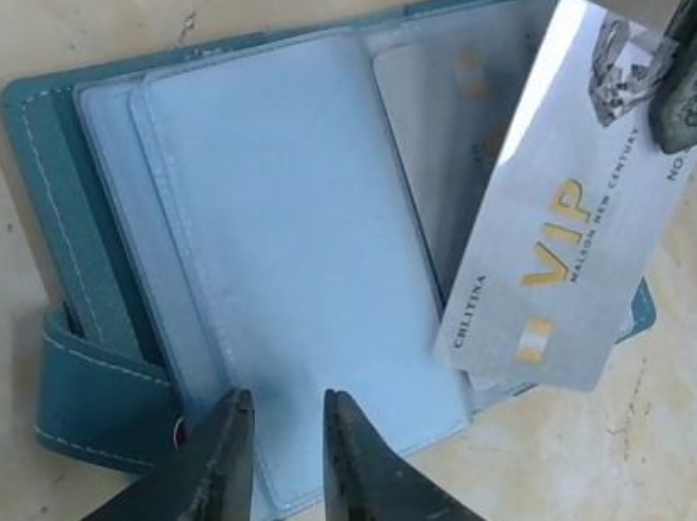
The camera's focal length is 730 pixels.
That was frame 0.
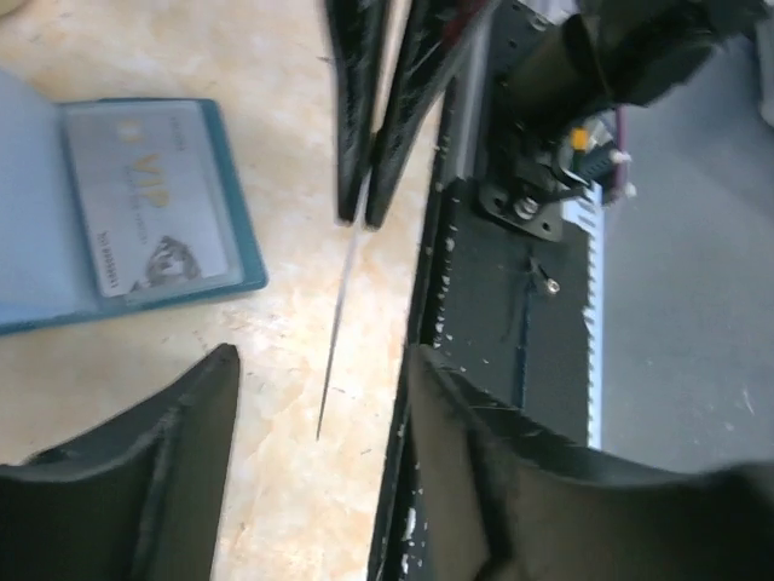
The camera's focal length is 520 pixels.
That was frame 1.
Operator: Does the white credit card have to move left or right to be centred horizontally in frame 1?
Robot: right
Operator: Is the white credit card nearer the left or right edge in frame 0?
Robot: right
